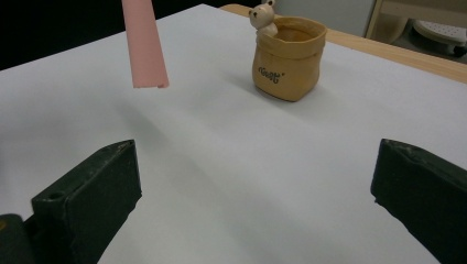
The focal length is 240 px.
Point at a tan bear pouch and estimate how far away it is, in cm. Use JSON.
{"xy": [289, 56], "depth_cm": 25.5}
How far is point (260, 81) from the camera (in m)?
0.303
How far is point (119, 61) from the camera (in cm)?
41.3
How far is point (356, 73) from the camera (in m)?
0.333
